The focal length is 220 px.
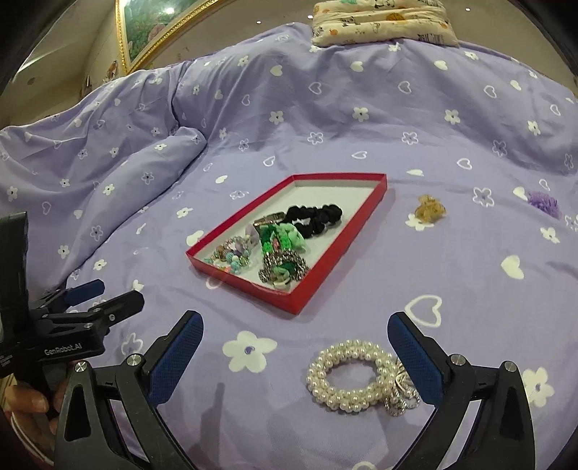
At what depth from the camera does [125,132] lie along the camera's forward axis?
24.10 inches

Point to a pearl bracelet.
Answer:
[352,376]

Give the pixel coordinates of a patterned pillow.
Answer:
[382,21]

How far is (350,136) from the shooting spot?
506mm

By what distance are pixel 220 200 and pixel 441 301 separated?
0.46 metres

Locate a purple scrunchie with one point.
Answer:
(542, 202)

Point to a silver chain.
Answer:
[284,267]

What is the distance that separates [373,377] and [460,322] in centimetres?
9.4

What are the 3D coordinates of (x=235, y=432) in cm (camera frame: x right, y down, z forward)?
(-4.0, 12.7, 11.0)

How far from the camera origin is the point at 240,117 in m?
0.62

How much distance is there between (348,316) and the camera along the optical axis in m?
0.18

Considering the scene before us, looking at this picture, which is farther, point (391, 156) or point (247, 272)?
point (391, 156)

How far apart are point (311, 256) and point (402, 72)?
1.828 feet

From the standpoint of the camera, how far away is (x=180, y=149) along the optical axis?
2.211 ft

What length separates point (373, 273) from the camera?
8.65 inches

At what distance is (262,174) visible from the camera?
1.762ft

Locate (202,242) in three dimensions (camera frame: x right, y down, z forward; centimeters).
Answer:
(-14.5, -0.9, 33.6)

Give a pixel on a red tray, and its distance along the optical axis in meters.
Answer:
[323,269], 0.221 meters

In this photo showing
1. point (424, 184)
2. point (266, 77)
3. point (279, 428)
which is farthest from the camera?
point (266, 77)

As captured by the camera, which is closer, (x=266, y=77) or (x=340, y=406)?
(x=340, y=406)

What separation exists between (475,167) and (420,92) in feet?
0.80

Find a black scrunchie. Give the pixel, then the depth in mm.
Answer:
[318, 216], 314 mm

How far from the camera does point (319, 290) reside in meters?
0.22
